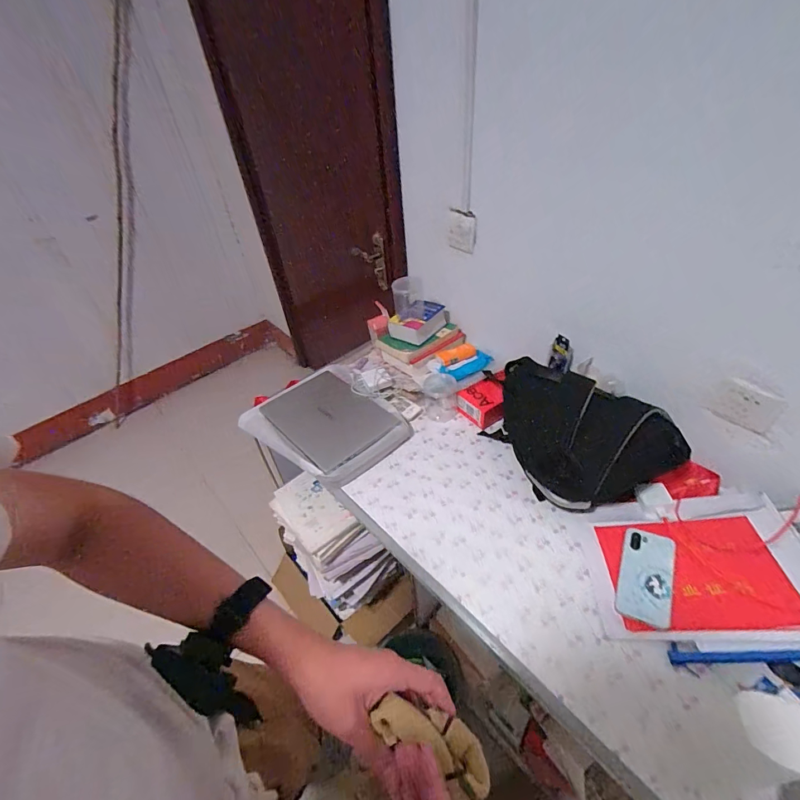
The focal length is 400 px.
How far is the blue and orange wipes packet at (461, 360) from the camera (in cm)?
115.0
